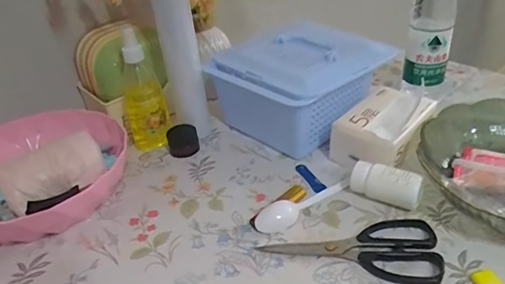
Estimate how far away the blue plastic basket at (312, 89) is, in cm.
64.0
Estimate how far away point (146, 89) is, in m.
0.588
